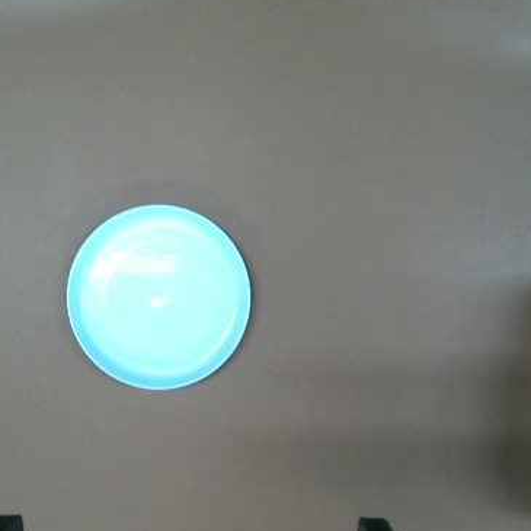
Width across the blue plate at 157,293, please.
184 mm.
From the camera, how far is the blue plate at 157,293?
580 mm.
